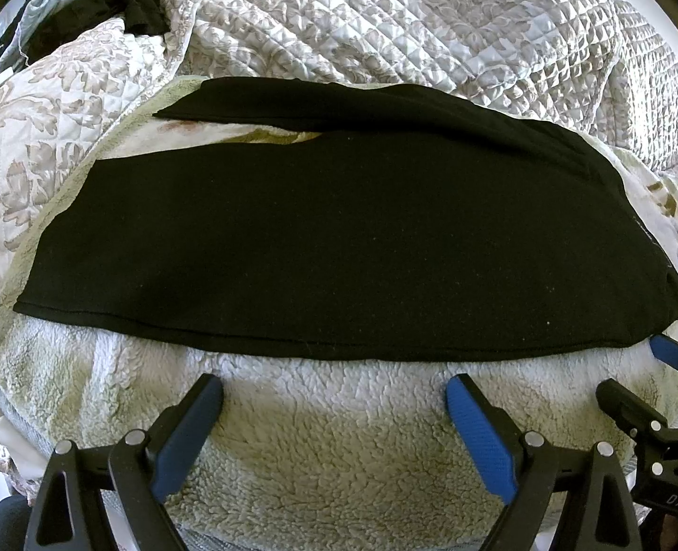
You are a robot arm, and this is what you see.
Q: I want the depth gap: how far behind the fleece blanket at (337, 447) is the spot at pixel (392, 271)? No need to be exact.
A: 4 cm
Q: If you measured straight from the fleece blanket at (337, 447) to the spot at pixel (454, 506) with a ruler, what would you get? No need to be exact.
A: 5 cm
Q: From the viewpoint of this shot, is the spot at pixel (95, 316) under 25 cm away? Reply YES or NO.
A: YES
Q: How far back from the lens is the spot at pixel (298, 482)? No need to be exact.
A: 8 cm
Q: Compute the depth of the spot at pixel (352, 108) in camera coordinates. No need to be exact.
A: 23 cm
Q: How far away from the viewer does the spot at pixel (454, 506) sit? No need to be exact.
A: 7 cm
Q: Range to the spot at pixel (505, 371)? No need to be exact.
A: 11 cm
